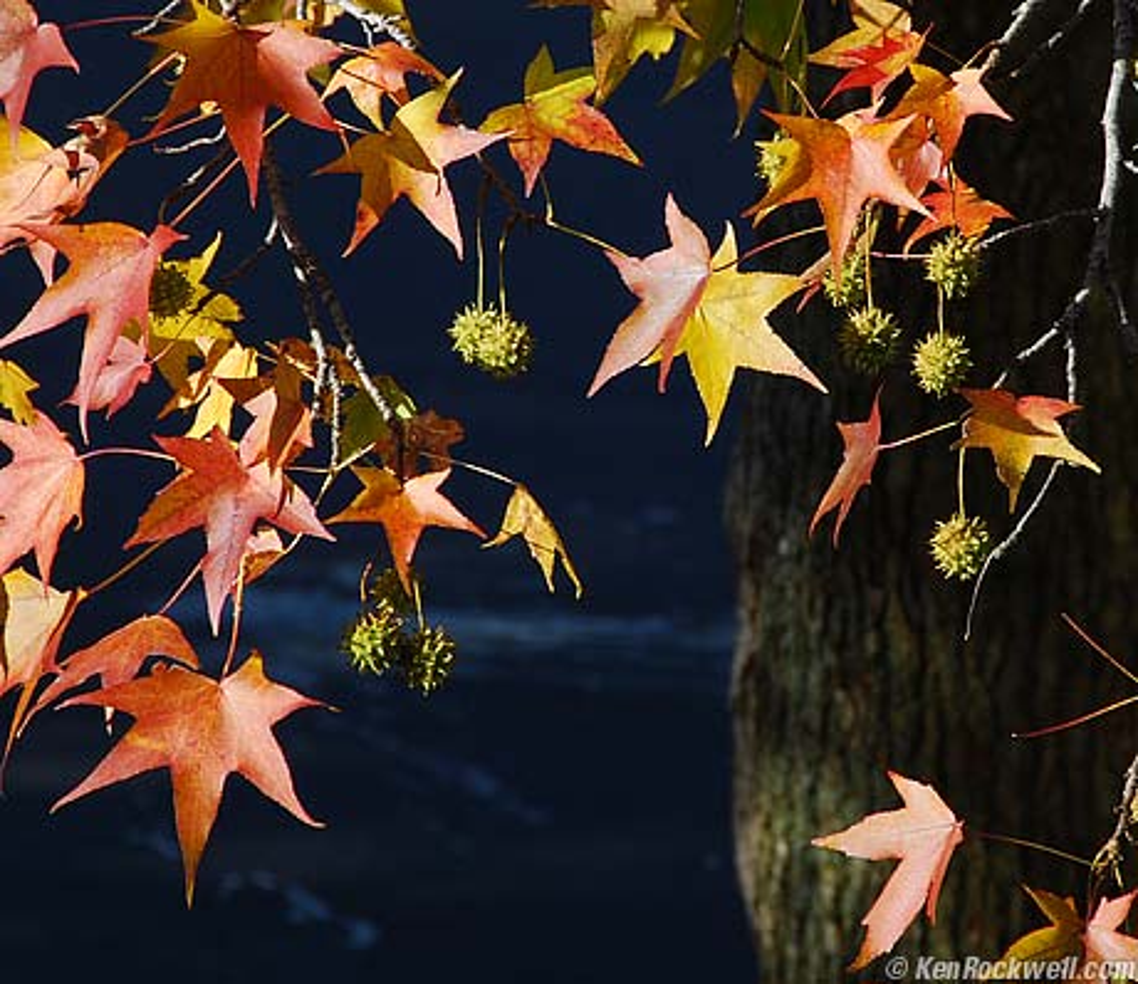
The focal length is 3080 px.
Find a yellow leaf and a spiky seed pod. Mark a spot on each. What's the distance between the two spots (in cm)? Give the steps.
Yellow leaf: at (535, 537), depth: about 125.9 cm
Spiky seed pod: at (493, 339), depth: about 128.7 cm
Gap across the image: about 8.4 cm
Depth gap = 128.7 - 125.9 = 2.8 cm
Distance = sqrt(gap across the image^2 + depth gap^2) = sqrt(8.4^2 + 2.8^2) = 8.9 cm
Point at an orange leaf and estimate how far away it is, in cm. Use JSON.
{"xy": [199, 745], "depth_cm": 122.8}
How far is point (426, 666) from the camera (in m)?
1.249
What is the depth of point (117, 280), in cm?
115.9
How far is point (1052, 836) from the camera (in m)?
1.888
